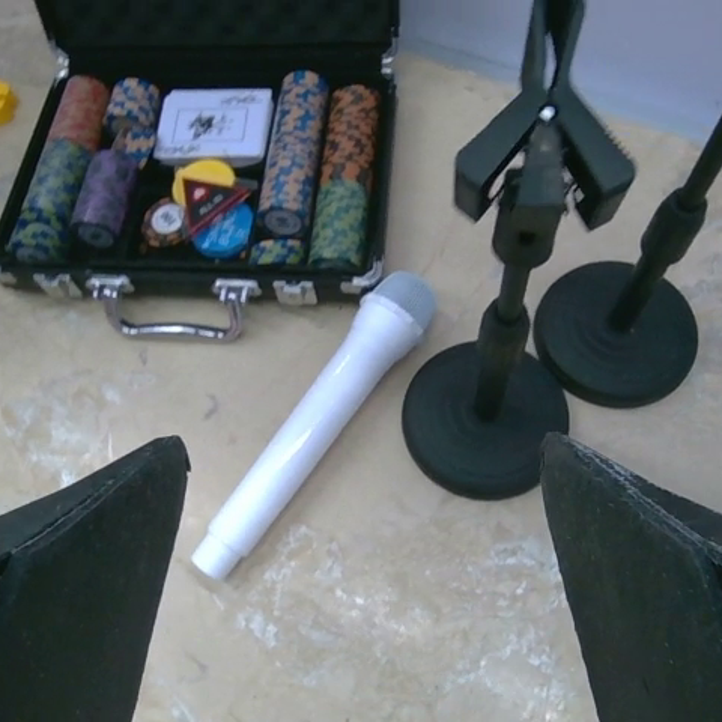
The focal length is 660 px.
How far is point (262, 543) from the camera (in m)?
0.421
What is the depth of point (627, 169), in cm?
18.6
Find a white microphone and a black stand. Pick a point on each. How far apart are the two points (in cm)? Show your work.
White microphone: at (394, 309), depth ≈ 42.7 cm
Black stand: at (483, 405), depth ≈ 40.7 cm
Offset in the image plane ≈ 8.2 cm
Depth offset = 42.7 - 40.7 = 2.0 cm
Total distance = sqrt(offset in the image plane^2 + depth offset^2) = sqrt(8.2^2 + 2.0^2) = 8.4 cm
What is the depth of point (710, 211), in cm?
49.5
